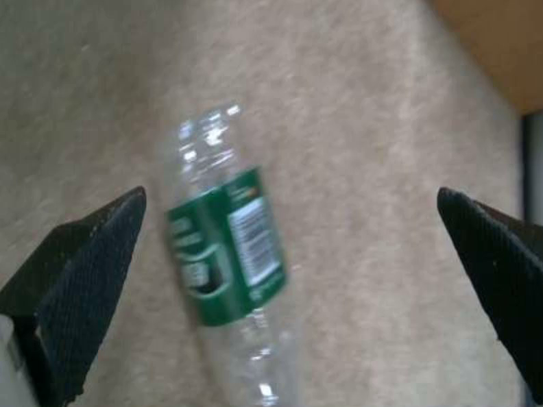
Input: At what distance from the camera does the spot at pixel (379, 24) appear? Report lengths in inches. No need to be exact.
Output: 15
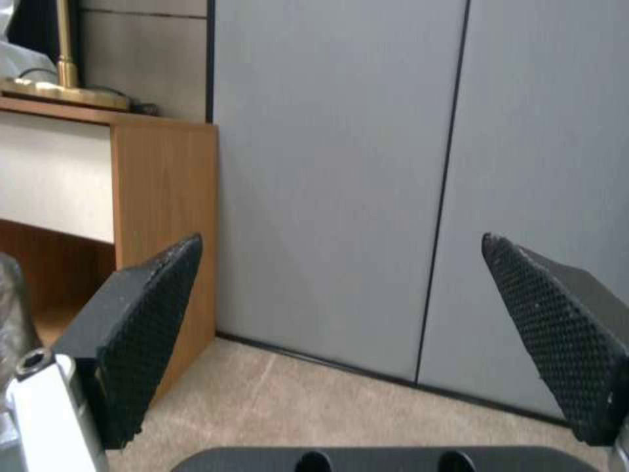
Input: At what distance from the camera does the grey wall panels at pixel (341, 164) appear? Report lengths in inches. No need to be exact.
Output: 29
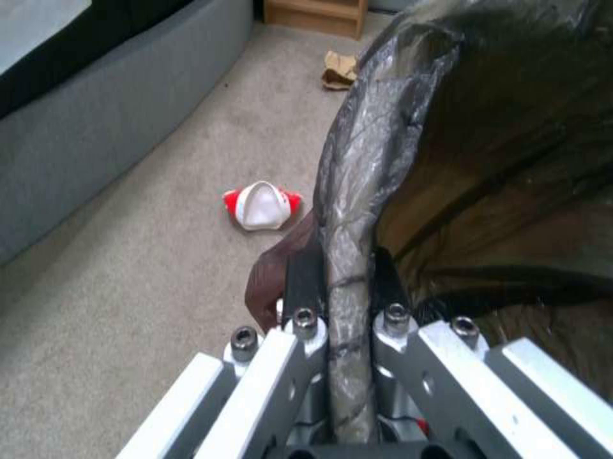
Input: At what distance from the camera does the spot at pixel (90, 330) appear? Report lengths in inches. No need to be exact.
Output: 19
